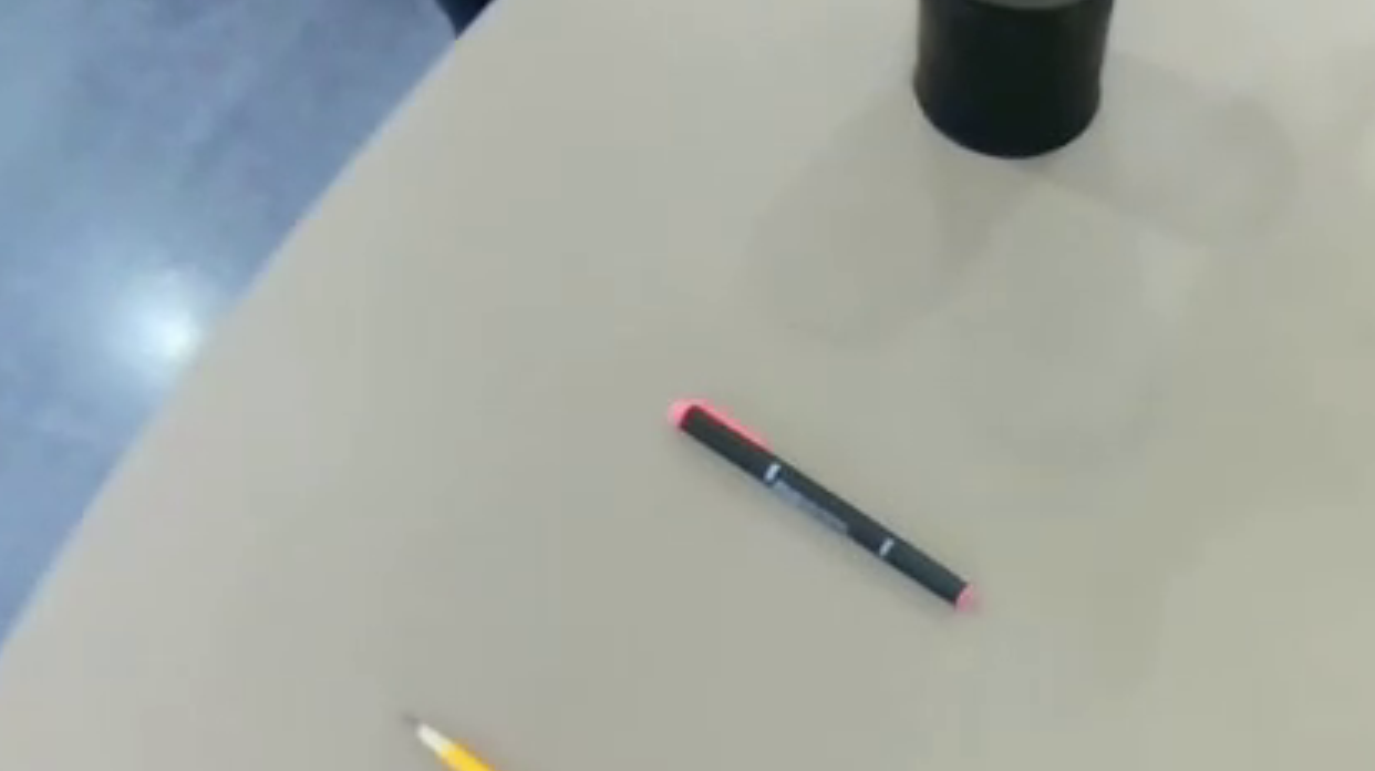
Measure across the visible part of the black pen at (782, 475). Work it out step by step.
Physical size ≈ 13.9 cm
Endpoints: (674, 404), (974, 600)
Size in pixels = √((974 - 674)² + (600 - 404)²) = 358 px
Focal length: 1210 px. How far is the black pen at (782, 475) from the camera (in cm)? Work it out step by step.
Depth = focal length · physical size / size in pixels = 1210 · 13.9 / 358 = 47.0 cm
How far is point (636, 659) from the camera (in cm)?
45.4
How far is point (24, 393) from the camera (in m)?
1.63
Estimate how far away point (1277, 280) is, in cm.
46.8
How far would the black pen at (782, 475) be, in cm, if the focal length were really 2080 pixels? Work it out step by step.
Depth = focal length · physical size / size in pixels = 2080 · 13.9 / 358 = 80.8 cm
